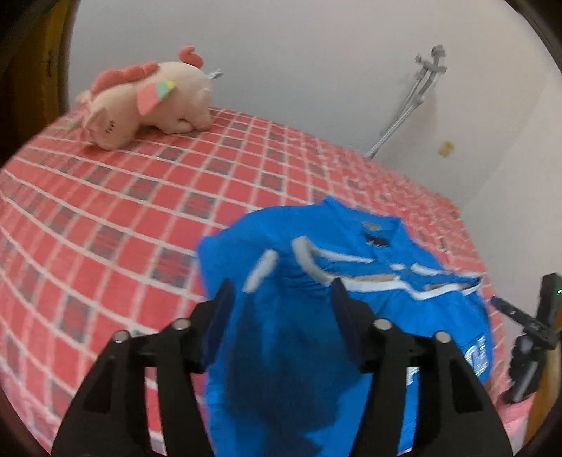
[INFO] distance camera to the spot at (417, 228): 44.4 cm
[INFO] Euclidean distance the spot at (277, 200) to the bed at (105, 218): 24.4 cm
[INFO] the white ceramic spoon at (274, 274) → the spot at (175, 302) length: Not found
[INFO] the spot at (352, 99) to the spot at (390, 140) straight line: 31.9 cm
